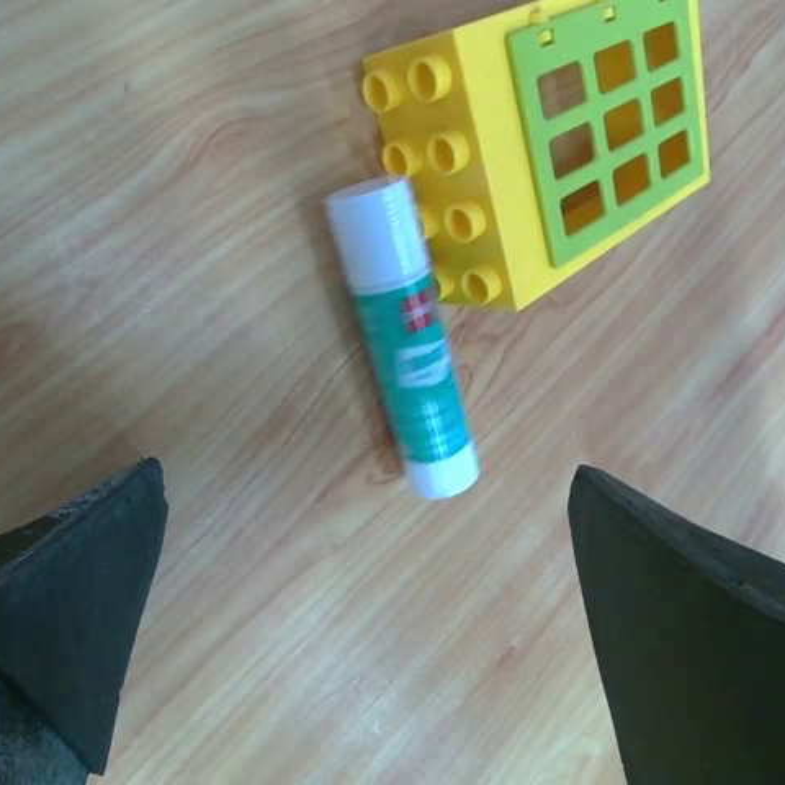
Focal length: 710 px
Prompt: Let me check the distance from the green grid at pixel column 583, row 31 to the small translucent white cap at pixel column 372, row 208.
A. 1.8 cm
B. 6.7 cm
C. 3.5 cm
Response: B. 6.7 cm

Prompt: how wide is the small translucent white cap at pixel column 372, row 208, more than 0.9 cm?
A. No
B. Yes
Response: B. Yes

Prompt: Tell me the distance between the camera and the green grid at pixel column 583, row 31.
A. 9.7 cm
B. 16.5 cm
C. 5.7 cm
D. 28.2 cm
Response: B. 16.5 cm

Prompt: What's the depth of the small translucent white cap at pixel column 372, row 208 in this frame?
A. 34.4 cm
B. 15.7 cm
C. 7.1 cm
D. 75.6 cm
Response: B. 15.7 cm

